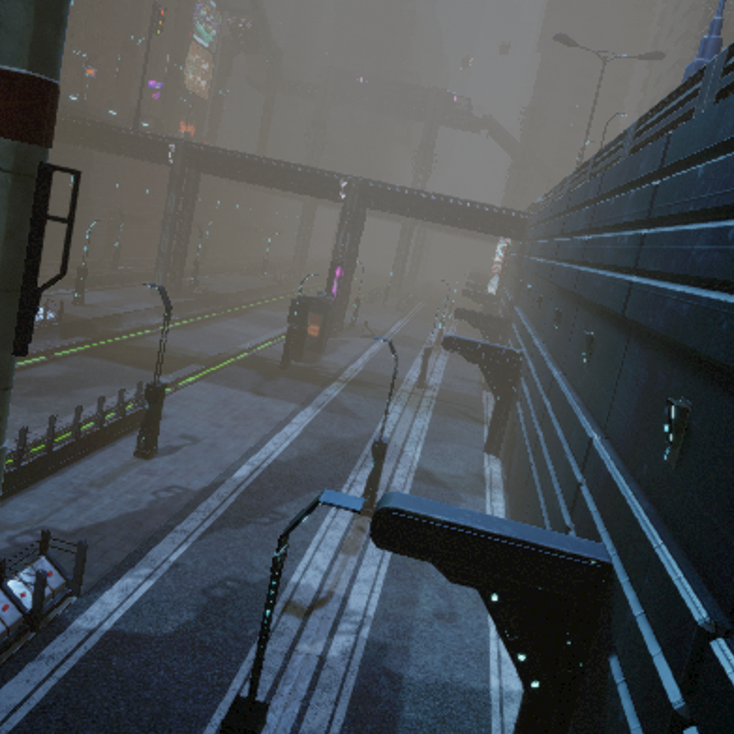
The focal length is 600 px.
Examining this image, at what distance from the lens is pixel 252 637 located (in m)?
13.7

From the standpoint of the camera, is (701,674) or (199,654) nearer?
(701,674)

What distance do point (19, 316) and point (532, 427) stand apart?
47.5ft

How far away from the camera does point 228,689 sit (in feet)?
40.1

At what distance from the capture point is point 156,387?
2016 centimetres

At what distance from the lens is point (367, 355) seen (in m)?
42.4

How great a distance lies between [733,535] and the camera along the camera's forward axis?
6065 mm

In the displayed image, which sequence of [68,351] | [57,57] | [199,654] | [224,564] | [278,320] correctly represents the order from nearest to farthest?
[57,57] < [199,654] < [224,564] < [68,351] < [278,320]

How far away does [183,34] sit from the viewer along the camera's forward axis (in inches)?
2798

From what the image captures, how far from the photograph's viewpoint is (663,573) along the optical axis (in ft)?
23.3

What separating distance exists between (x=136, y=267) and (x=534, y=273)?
1739 inches

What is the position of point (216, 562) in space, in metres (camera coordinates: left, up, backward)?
(3.67, -4.76, -16.01)

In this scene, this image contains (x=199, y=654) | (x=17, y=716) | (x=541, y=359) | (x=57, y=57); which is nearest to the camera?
(x=57, y=57)

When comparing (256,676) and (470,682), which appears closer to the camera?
(256,676)

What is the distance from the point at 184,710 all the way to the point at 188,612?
2.62m

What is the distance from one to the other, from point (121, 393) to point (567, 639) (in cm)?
1846

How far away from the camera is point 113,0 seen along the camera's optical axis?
223ft

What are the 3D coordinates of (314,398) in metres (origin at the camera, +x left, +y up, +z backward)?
(2.49, -1.41, -30.49)

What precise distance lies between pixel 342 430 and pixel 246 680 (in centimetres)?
1477

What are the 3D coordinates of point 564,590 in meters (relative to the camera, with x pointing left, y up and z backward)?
(-2.98, -3.29, -9.17)

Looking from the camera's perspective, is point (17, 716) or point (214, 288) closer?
point (17, 716)

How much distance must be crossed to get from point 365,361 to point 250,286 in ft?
89.8

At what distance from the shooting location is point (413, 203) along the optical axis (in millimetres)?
42368
